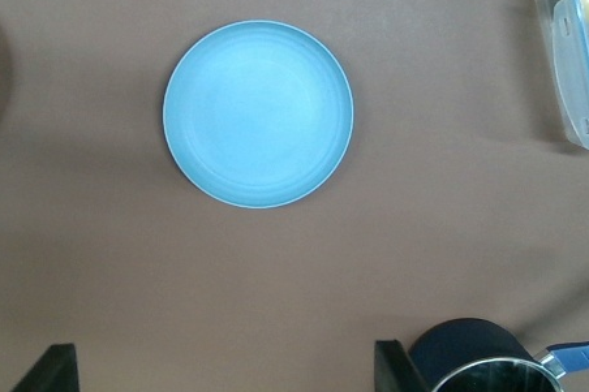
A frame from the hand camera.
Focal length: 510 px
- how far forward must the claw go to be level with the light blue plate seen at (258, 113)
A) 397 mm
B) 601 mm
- A
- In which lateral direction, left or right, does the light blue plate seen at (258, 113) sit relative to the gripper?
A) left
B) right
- B
